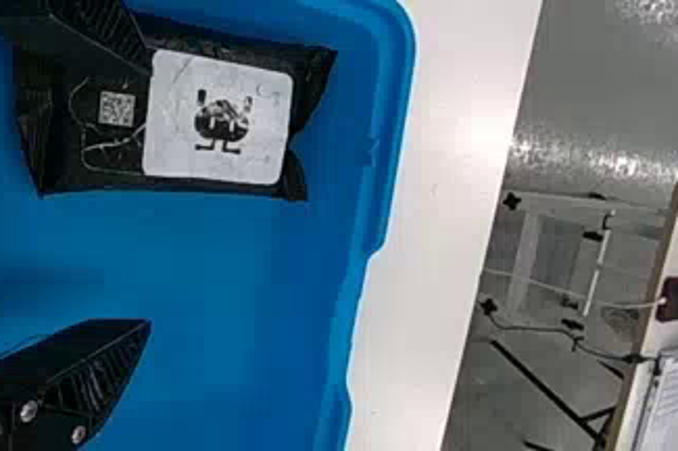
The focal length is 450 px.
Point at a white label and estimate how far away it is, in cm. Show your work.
Position in the image: (220, 111)
Edge pixels: (150, 112), (286, 127)
Size in pixels = √((286 − 150)² + (127 − 112)²) = 137 px
True size ≈ 6.6 cm
Distance = focal length × true size / size in pixels = 450 × 6.6 / 137 = 21.7 cm
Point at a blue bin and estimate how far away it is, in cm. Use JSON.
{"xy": [236, 268], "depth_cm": 27.3}
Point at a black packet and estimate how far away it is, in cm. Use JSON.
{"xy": [80, 111], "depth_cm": 19.3}
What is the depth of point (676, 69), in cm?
204.3
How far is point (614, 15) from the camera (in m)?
1.724
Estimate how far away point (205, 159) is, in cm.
21.7
